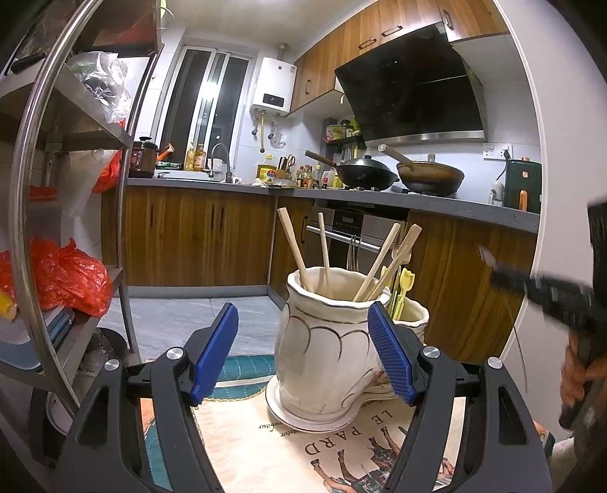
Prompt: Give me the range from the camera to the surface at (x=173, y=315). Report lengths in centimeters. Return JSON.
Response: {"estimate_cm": 121.2}

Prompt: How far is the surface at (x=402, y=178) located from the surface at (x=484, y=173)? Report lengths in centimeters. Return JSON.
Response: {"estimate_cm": 46.1}

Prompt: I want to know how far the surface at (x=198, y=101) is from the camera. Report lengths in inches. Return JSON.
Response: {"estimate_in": 67.1}

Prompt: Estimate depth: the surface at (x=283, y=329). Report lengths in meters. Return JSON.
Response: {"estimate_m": 0.177}

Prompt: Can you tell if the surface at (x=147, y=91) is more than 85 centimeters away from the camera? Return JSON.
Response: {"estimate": true}

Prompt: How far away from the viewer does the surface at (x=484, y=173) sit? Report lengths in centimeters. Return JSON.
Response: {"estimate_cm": 83.4}

